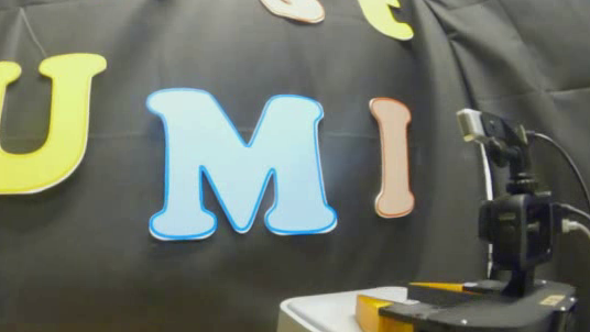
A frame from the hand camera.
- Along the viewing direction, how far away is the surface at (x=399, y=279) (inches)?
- About 36 in.
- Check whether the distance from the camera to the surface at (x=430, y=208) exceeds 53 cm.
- Yes.
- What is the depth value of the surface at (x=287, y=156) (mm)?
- About 788 mm.
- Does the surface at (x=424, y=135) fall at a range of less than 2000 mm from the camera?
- Yes.
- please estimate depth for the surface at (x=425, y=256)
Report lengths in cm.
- About 99 cm.
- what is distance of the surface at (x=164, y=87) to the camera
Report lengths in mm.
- About 710 mm.
